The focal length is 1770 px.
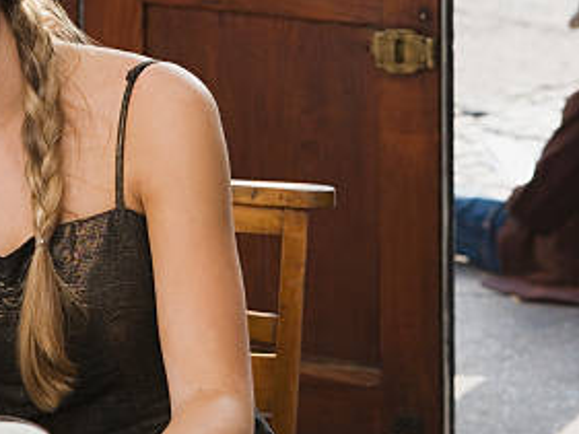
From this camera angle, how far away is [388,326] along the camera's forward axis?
11.8 feet

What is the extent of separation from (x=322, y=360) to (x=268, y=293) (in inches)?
7.1

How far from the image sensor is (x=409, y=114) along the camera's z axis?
136 inches

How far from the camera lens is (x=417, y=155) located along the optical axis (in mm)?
3479

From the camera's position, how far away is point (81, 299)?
6.85 feet

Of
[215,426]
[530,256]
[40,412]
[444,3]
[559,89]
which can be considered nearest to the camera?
[215,426]

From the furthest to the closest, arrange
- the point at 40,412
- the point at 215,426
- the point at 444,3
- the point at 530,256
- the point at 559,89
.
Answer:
the point at 559,89 > the point at 530,256 > the point at 444,3 > the point at 40,412 > the point at 215,426

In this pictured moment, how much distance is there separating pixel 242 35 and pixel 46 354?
1674 mm

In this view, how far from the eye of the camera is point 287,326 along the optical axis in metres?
2.30

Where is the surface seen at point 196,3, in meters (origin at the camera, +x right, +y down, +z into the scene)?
(-0.19, -0.44, 3.66)

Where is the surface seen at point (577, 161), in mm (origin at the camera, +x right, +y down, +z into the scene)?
(868, -167, 5365)

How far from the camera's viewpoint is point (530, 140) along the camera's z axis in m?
7.13

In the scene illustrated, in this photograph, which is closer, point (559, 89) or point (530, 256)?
point (530, 256)

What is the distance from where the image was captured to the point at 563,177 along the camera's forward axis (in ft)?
17.6

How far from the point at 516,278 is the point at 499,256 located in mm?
95

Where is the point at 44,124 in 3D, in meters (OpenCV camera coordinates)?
(-0.29, -0.11, 2.08)

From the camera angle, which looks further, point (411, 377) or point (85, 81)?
point (411, 377)

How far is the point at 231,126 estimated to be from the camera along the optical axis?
369 cm

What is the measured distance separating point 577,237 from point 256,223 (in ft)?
10.9

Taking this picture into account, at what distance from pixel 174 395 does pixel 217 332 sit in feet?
0.27

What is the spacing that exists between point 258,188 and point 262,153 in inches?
53.6

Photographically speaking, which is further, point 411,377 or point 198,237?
point 411,377

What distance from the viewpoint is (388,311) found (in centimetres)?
360
